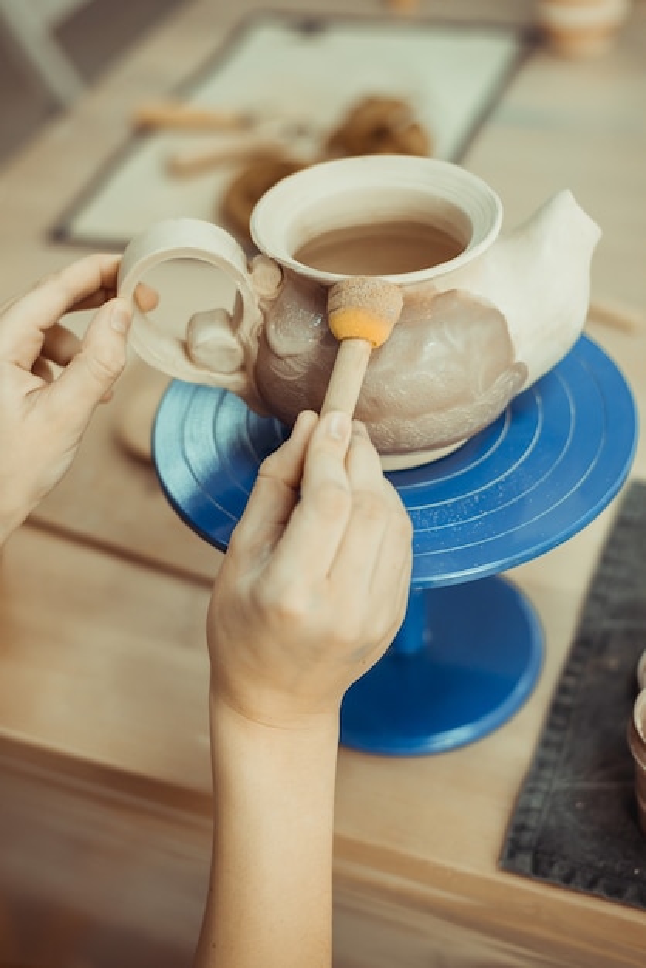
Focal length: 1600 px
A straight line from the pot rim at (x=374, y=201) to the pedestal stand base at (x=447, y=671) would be 23 cm long.
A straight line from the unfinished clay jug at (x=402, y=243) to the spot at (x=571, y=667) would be 22 cm long.
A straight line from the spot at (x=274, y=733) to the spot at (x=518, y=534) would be 13 cm long.
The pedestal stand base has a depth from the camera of 79 cm.
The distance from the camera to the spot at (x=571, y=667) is 77 cm.
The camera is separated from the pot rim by 72 cm.
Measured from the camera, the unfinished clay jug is 73 cm away.
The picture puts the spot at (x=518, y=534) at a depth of 67 cm.
